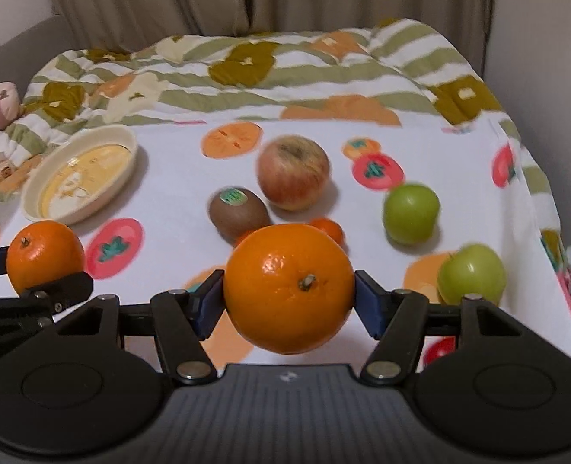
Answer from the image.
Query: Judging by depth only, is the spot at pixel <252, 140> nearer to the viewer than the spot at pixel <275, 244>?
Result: No.
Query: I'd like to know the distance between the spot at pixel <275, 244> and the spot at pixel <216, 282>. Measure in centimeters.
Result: 2.9 cm.
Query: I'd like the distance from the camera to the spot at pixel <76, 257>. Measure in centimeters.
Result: 16.9 cm.
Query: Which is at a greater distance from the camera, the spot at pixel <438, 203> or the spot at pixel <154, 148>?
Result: The spot at pixel <154, 148>.
